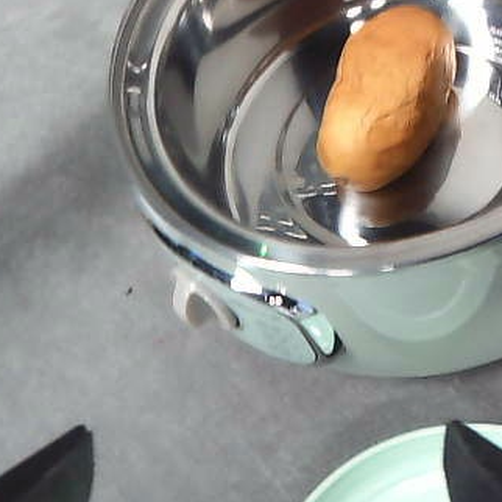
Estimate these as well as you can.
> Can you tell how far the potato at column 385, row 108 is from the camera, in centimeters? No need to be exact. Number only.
32
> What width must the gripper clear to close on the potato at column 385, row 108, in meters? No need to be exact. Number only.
0.06
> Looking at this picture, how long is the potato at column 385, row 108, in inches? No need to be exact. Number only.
3
